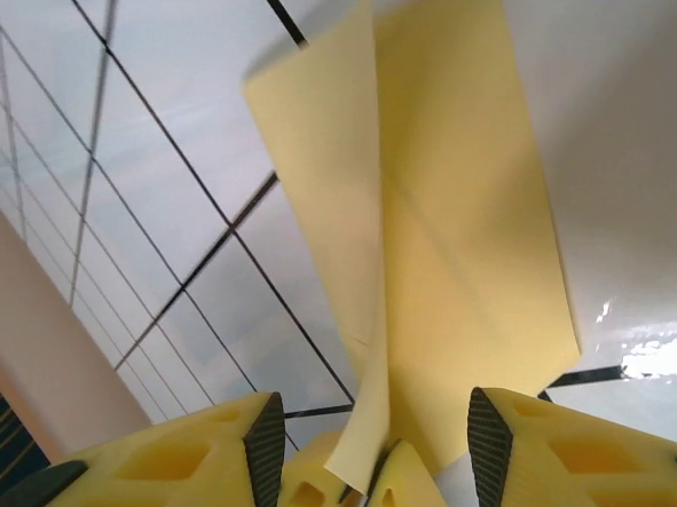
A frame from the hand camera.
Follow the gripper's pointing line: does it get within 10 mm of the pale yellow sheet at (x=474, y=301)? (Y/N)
N

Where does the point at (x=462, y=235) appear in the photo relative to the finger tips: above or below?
above

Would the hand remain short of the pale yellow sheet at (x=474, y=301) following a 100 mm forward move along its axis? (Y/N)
N

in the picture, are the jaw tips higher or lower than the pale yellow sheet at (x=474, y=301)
lower

